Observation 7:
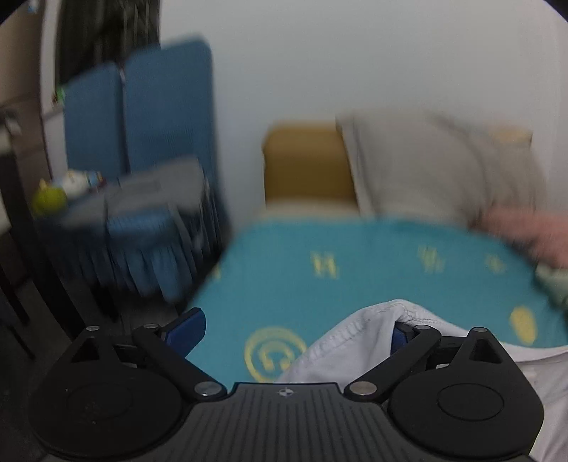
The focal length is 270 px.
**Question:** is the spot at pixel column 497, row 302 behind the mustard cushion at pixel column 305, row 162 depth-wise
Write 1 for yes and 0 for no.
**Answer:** 0

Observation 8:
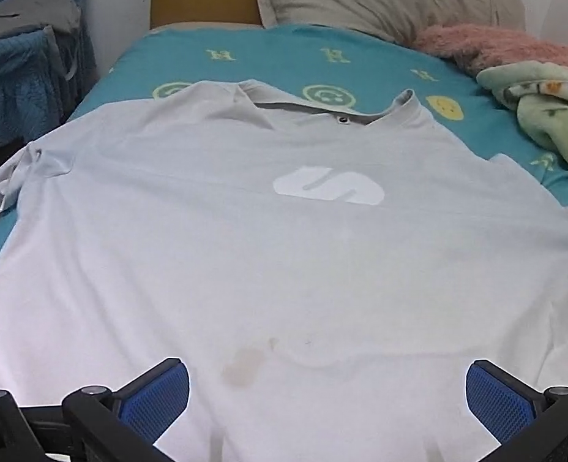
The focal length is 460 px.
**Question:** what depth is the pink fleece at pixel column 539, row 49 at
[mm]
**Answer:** approx. 696 mm

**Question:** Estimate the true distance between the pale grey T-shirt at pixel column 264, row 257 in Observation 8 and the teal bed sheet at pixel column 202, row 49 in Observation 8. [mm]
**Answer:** approx. 537 mm

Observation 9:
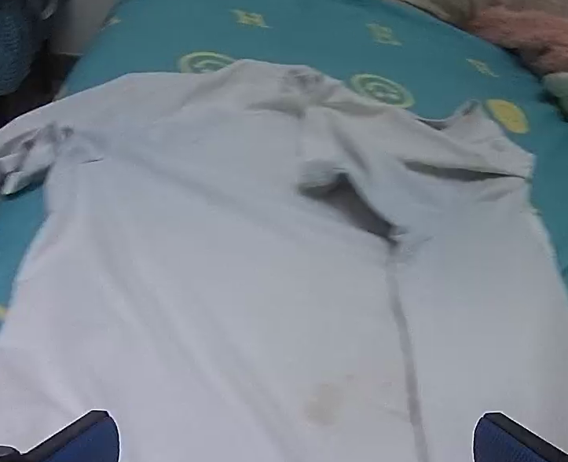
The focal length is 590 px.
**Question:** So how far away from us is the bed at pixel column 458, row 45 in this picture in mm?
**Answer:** approx. 905 mm

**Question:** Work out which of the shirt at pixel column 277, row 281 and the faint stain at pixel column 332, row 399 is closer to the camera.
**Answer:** the faint stain

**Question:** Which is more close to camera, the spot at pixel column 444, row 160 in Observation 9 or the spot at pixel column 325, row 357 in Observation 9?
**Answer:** the spot at pixel column 325, row 357 in Observation 9

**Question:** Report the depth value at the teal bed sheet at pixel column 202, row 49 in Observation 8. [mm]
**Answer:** approx. 736 mm

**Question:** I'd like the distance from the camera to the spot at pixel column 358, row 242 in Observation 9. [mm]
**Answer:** approx. 448 mm

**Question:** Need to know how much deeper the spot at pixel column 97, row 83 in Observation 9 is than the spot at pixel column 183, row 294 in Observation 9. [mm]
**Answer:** approx. 213 mm

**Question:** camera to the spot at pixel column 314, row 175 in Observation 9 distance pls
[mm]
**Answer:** approx. 492 mm

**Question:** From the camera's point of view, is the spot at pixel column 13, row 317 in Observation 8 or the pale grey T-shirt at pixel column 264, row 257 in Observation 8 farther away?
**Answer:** the pale grey T-shirt at pixel column 264, row 257 in Observation 8

